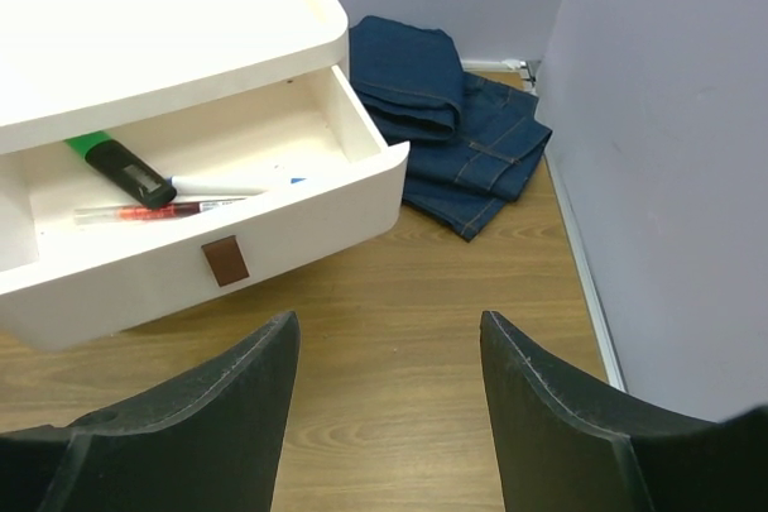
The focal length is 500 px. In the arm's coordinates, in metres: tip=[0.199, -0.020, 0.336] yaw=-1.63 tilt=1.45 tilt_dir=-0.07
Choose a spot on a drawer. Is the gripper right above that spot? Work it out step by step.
Drawer: at (77, 283)
Where the gripper would land: (374, 491)
Gap right in the image ≈ -0.168 m
Gap up in the image ≈ 0.071 m
Image right, in the arm's axes = (cos(yaw), sin(yaw)) = (cos(-1.63), sin(-1.63)) = (-0.059, -0.998)
Image up, in the arm's axes = (-sin(yaw), cos(yaw)) = (0.998, -0.059)
Move = gap right × image right + gap up × image up = -0.168 × (-0.059, -0.998) + 0.071 × (0.998, -0.059) = (0.081, 0.163) m
New position = tip + move = (0.199, -0.020) + (0.081, 0.163) = (0.280, 0.143) m
Length of the move = √(0.081² + 0.163²) = 0.182 m
Lined up (within 0.02 m)? 0.182 ≥ 0.02, so no
